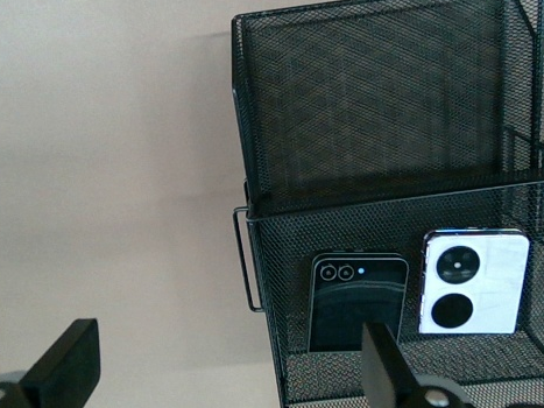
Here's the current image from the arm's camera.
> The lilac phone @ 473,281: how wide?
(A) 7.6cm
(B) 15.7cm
A
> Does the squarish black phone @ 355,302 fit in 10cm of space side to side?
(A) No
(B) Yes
B
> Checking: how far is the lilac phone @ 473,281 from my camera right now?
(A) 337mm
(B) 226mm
A
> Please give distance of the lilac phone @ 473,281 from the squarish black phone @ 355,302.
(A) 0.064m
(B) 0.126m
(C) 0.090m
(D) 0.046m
C
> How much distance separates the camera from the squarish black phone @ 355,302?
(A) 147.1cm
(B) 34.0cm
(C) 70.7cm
B
